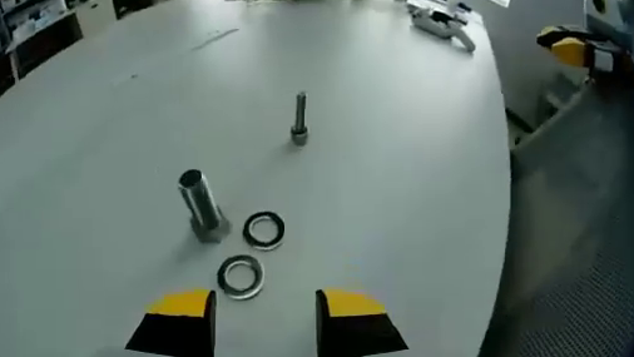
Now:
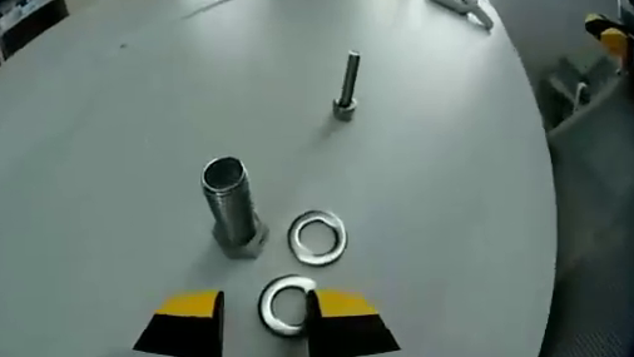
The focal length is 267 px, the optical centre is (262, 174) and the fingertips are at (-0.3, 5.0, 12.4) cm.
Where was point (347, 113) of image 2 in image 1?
[302, 138]
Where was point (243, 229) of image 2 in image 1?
[208, 220]
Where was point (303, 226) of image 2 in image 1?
[256, 222]
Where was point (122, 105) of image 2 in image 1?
[131, 127]
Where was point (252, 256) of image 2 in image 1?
[216, 241]
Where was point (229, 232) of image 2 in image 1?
[200, 222]
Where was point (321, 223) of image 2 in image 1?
[269, 220]
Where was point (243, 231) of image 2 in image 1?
[208, 220]
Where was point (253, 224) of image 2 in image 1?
[216, 217]
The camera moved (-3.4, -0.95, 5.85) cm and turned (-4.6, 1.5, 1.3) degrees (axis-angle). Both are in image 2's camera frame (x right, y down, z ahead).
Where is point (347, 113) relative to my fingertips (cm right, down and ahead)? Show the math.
Same point in image 1: (302, 138)
Lens distortion: small
Corrected for the turn = (302, 138) rotated by (4.6, -1.5, -1.3) degrees = (294, 115)
Shift in x = 294 − 347 = -53 px
Pixels from centre = 294 − 262 = 32 px
Depth = (focal length × move right − pixels from centre × move ahead) ÷ shift = (267 × (-3.4) − 32 × 5.85) ÷ (-53) = (-907.8 − 187.2) ÷ (-53) = -1095 ÷ (-53) = 20.7 cm
Right of the camera ≈ 7.1 cm
Down from the camera ≈ -5.0 cm
From the fingertips = (right, down, depth) − fingertips = (7.1, -5.0, 20.7) − (-0.3, 5.0, 12.4) = (7.4, -10.0, 8.3) cm
Would the fingertips close on that exact spot? no
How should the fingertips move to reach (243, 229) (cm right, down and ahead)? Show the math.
Same point in image 1: (208, 220)
Lens distortion: small
Corrected for the turn = (208, 220) rotated by (4.6, -1.5, -1.3) degrees = (202, 200)
Shift in x = 202 − 243 = -41 px
Pixels from centre = 202 − 262 = -60 px
Depth = (focal length × move right − pixels from centre × move ahead) ÷ shift = (267 × (-3.4) − (-60) × 5.85) ÷ (-41) = (-907.8 − (-351)) ÷ (-41) = -556.8 ÷ (-41) = 13.6 cm
Right of the camera = (x − centre x) × depth ÷ focal length = (243 − 262) × 13.6 ÷ 267 = -1.0 cm
Down from the camera = (y − centre y) × depth ÷ focal length = (229 − 174) × 13.6 ÷ 267 = 2.8 cm
From the fingertips = (right, down, depth) − fingertips = (-1.0, 2.8, 13.6) − (-0.3, 5.0, 12.4) = (-0.7, -2.2, 1.2) cm
Would the fingertips close on that exact spot? no
